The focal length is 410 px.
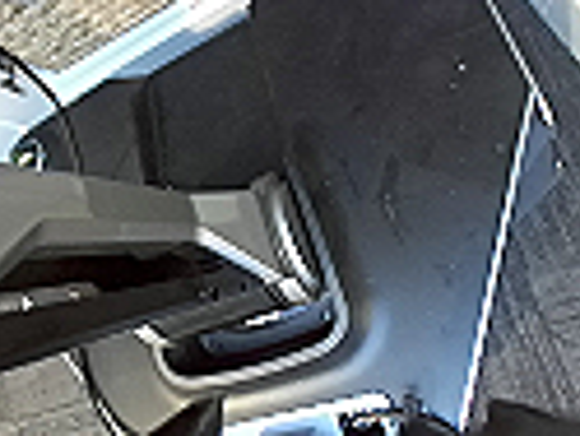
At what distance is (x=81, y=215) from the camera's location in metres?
0.180

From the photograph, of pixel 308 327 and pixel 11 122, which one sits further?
pixel 11 122

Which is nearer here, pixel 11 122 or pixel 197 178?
pixel 197 178

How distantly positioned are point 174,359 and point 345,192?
0.257 meters

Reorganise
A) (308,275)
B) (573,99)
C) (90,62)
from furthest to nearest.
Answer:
1. (90,62)
2. (573,99)
3. (308,275)

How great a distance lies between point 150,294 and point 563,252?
62.6 cm

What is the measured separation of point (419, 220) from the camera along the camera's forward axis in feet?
1.261

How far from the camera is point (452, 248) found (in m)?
0.371

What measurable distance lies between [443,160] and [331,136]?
114 millimetres

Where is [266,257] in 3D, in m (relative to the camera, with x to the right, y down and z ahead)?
(-0.018, 0.030, 0.313)

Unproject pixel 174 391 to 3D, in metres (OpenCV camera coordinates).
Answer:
(-0.128, 0.193, 0.446)

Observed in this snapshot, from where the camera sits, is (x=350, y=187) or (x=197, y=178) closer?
(x=350, y=187)

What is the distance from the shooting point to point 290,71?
46.0cm

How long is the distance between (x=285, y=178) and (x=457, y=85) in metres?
0.187

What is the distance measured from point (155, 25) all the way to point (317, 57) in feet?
1.475

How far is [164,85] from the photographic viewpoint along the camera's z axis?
57.8cm

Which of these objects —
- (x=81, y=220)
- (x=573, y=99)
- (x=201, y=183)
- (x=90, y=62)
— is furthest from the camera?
(x=90, y=62)

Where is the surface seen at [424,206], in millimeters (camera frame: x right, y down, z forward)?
(127, -11, 385)

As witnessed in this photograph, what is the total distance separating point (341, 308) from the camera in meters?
0.372

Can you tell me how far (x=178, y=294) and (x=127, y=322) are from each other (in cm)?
4.4

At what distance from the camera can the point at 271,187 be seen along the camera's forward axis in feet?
1.196

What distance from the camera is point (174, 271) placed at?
282 millimetres

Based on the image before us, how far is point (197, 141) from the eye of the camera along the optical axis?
0.527m
